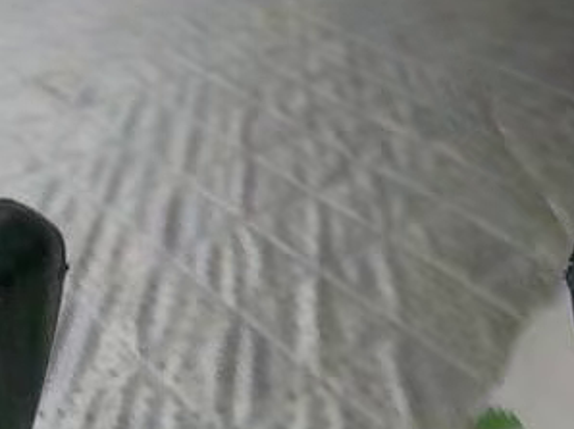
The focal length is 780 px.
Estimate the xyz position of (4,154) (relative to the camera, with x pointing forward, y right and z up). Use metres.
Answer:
(0.823, -0.298, 0.063)

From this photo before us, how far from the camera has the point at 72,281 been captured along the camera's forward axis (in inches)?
26.38

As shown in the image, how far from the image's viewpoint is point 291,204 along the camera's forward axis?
2.633 ft

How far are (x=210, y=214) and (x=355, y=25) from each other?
0.555 metres

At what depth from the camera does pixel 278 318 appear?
0.663m

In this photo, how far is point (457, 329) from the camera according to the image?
67.9 cm

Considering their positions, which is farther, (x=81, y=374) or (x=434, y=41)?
(x=434, y=41)

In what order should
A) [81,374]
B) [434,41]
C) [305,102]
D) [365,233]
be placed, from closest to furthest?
1. [81,374]
2. [365,233]
3. [305,102]
4. [434,41]

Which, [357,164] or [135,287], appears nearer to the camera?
[135,287]

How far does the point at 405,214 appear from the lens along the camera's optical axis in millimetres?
810

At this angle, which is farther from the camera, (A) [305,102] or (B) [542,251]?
(A) [305,102]

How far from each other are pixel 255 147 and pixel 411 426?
401mm

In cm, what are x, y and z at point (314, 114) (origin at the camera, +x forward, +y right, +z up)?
(96.3, 3.4, 12.1)

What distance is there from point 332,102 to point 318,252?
0.312 m

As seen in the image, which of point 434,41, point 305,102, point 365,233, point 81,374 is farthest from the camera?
point 434,41

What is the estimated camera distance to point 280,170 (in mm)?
852

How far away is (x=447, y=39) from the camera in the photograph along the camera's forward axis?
1202mm

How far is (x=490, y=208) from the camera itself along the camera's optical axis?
2.748 feet

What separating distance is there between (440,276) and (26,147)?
45.5cm

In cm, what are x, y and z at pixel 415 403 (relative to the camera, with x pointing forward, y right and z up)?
(60.5, 9.7, -14.4)

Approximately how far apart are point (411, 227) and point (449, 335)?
151mm

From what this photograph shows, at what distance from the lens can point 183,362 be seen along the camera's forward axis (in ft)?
2.000

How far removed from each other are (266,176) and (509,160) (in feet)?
0.962
